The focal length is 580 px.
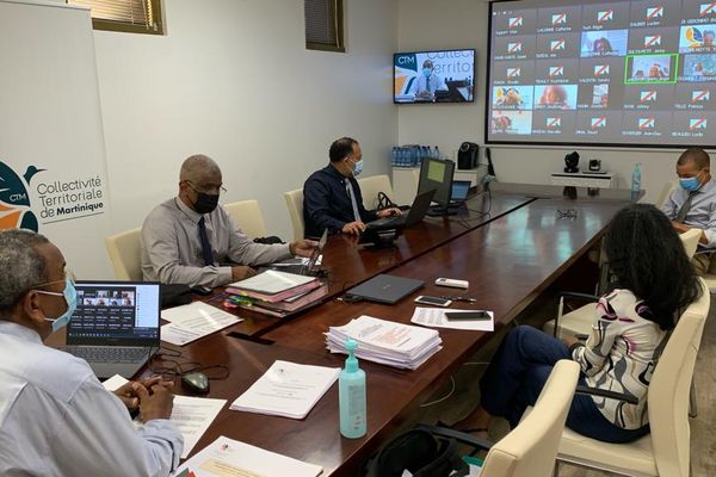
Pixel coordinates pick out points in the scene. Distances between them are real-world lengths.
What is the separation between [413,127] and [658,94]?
2.55 metres

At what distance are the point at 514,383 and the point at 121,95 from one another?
9.91 feet

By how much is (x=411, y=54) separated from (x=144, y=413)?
5.76 m

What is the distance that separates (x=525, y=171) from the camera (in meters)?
6.18

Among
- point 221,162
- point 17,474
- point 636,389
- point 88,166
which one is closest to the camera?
point 17,474

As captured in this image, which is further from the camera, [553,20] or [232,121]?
[553,20]

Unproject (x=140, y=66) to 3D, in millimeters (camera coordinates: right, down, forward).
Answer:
(-1442, -1142, 3814)

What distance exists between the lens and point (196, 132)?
430cm

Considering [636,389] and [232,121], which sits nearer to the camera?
[636,389]

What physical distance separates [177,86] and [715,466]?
384 cm

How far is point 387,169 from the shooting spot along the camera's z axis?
677 centimetres

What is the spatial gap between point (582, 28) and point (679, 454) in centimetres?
487

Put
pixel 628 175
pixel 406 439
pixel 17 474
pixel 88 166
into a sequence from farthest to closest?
pixel 628 175 > pixel 88 166 > pixel 406 439 > pixel 17 474

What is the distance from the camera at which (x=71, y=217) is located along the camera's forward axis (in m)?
3.06

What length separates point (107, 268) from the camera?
330 centimetres

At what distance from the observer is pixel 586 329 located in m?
2.67

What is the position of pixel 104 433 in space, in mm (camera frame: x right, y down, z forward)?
(-462, 355, 1049)

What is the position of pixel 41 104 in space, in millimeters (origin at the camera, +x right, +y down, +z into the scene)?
(-1562, -662, 2840)

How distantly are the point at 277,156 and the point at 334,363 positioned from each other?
3.64m

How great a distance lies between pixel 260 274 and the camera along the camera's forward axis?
7.57 feet

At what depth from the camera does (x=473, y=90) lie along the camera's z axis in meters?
6.18

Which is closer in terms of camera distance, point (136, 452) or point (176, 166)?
point (136, 452)

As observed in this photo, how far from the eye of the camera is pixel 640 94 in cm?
544
